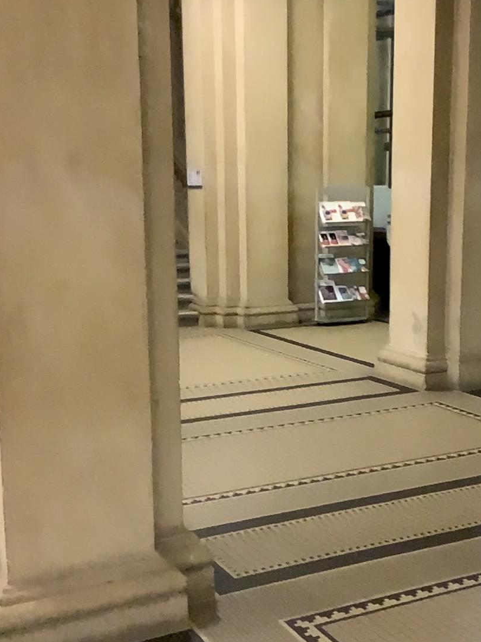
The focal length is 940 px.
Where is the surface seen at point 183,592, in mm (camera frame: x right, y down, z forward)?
(-213, 1025, 3541)

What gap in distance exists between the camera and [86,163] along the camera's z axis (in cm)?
323

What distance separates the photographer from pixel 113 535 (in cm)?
347

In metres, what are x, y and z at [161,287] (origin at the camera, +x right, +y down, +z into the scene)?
(-0.29, -0.12, 3.50)

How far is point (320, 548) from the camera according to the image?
4.18 meters

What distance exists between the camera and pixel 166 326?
3.55 metres

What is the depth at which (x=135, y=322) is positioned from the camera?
11.1 ft

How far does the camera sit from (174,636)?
133 inches

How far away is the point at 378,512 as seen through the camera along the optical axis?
4.59 m

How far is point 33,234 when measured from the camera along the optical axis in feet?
10.4

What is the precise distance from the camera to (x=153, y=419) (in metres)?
3.52
